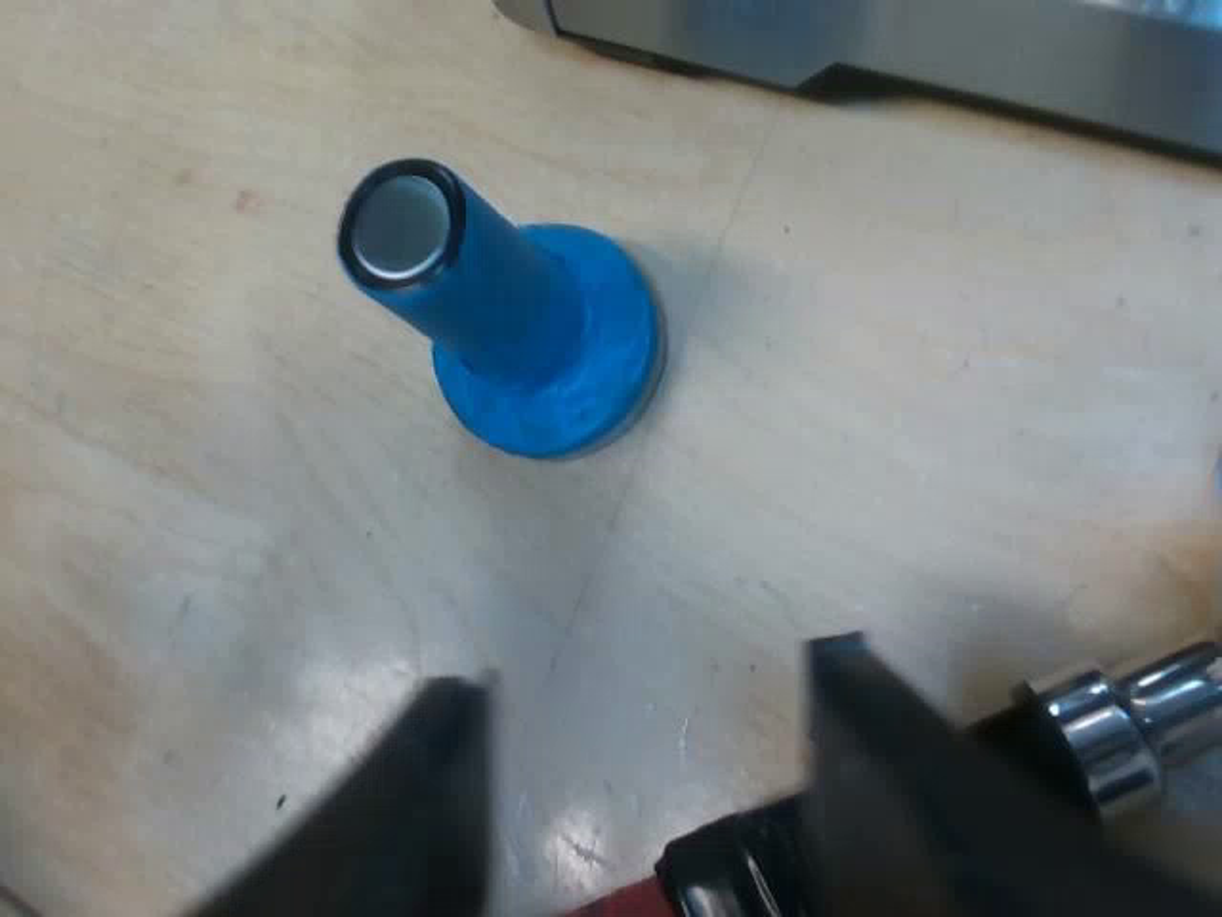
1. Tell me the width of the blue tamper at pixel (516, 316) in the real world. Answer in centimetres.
About 4.2 cm.
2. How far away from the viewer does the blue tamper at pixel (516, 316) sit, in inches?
About 8.2 in.
